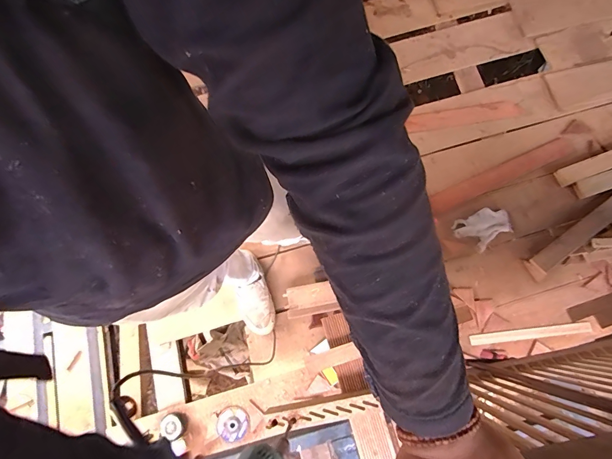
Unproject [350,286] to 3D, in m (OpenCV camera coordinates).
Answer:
(0.030, 0.038, 0.234)

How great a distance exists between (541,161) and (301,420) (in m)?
1.192

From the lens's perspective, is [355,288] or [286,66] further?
[355,288]

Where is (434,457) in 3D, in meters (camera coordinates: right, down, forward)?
(0.091, 0.160, 0.246)

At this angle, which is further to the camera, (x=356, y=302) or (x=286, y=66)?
(x=356, y=302)

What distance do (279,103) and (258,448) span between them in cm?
51.5

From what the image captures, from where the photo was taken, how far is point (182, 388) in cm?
118.4

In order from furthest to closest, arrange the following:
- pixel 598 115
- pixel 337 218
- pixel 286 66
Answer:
pixel 598 115 → pixel 337 218 → pixel 286 66

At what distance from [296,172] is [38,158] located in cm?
12.9

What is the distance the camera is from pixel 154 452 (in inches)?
15.93

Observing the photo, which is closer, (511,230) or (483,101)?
(511,230)

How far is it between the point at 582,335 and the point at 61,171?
4.543ft

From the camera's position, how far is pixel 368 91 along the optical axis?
0.187 metres

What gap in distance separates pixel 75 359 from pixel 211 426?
0.724 metres

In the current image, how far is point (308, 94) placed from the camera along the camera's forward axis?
17.9cm

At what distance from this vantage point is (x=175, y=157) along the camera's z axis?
27.5cm

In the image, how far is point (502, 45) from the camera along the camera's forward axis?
4.424 ft

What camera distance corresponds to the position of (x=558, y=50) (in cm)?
131.8

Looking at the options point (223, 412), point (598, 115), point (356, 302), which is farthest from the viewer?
point (598, 115)

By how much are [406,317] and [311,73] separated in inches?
6.15

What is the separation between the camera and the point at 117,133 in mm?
212

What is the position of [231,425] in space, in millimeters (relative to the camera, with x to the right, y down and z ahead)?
(-224, 595, 1104)

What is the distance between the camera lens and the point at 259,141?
21.4cm
